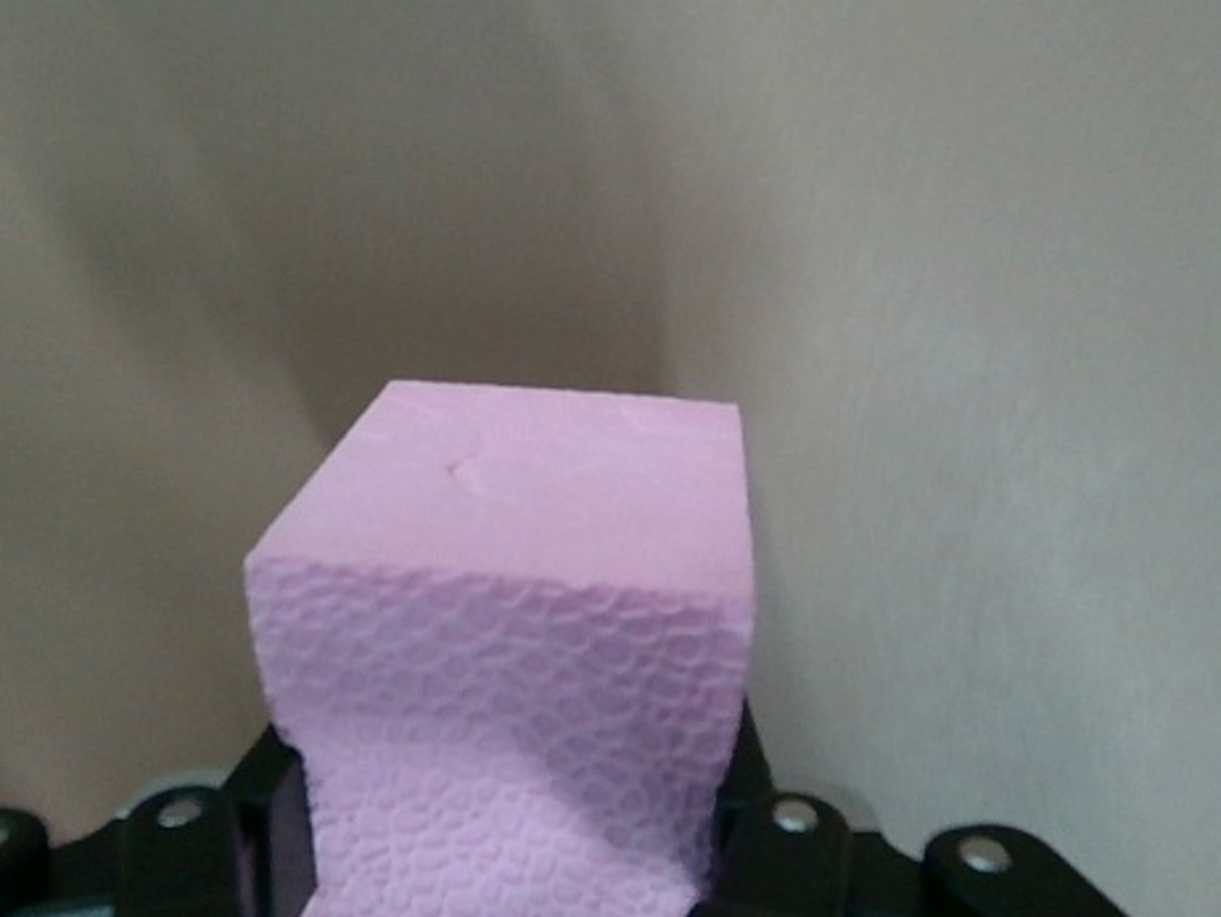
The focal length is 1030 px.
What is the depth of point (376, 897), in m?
0.134
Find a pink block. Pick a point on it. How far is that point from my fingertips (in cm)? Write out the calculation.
Where the fingertips would meet: pixel (522, 755), depth ≈ 16.4 cm
Pink block: pixel (506, 587), depth ≈ 11.6 cm
Forward = object depth − fingertip depth = 11.6 − 16.4 = -4.8 cm
Right of the fingertips ≈ 0.1 cm
Down from the fingertips ≈ -3.7 cm
Distance = √(forward² + right² + down²) = √((-4.8)² + 0.1² + (-3.7)²) = 6.1 cm
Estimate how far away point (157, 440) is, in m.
0.224
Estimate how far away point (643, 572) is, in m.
0.117
